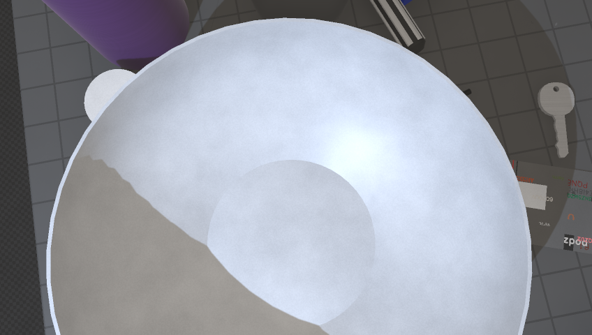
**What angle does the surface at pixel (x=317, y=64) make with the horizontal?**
58°

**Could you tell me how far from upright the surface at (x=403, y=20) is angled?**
82°

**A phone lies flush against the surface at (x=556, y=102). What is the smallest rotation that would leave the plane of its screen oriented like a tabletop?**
0°

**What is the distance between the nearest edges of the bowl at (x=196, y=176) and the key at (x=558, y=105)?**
9.1 cm

